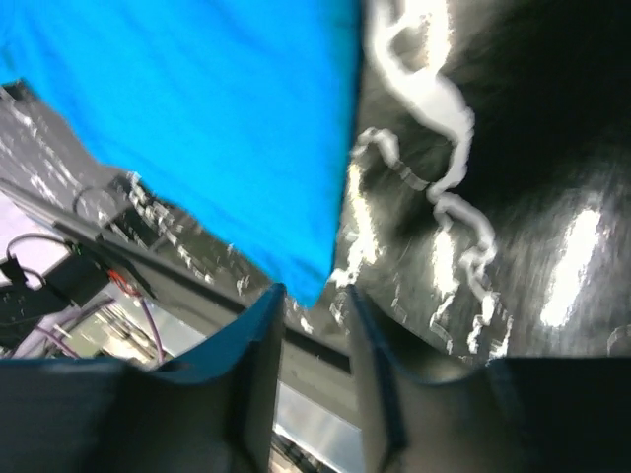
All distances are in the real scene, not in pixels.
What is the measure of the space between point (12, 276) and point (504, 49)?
542mm

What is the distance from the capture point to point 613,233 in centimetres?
9.1

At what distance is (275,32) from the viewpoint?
0.102 m

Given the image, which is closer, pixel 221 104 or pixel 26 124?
pixel 221 104

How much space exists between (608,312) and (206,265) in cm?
24.6

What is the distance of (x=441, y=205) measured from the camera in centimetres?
11.6

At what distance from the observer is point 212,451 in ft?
0.191

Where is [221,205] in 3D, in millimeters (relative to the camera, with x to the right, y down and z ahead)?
(-50, -18, 197)

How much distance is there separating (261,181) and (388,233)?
5.7 cm

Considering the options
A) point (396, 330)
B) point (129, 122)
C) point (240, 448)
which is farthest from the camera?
point (129, 122)

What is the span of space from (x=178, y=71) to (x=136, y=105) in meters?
0.049

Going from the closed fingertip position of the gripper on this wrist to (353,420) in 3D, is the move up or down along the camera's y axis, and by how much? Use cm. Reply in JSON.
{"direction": "down", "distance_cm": 14.8}

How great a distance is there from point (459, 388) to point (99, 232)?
1.546 feet

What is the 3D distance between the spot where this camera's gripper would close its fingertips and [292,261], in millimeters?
47

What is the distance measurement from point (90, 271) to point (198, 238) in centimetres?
30.9

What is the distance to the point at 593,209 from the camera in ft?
0.294

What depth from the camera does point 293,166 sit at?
0.140m

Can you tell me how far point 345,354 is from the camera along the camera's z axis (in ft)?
0.838

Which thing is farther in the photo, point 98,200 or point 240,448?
point 98,200

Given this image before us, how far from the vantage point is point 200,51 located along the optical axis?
0.124m

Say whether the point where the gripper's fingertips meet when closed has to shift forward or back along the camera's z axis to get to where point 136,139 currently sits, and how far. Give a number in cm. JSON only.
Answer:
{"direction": "forward", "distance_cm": 5.0}

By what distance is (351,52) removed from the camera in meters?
0.094

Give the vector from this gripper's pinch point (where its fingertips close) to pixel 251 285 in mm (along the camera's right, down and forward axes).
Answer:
(-44, 11, 114)

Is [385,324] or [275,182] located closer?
[385,324]

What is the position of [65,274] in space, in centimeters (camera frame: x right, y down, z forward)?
(-31.1, 4.1, 46.8)

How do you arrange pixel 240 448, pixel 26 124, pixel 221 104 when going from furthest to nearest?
pixel 26 124 > pixel 221 104 > pixel 240 448

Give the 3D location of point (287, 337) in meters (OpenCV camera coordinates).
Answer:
(-0.025, 0.077, 0.306)
